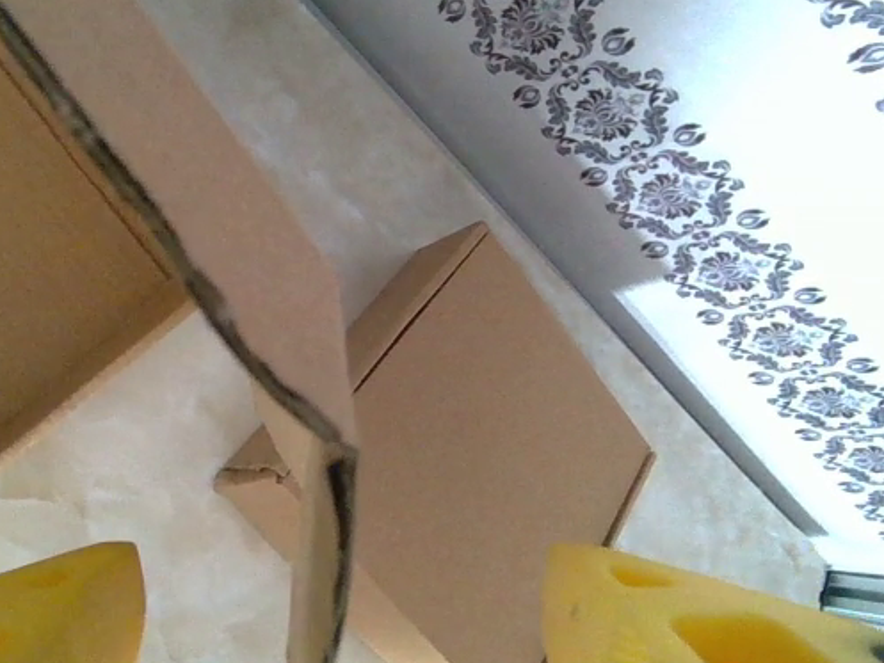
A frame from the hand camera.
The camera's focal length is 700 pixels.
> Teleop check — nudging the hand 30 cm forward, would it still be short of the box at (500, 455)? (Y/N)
N.
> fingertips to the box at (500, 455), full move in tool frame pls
6.9 cm right, then 11.2 cm down, then 17.3 cm forward.
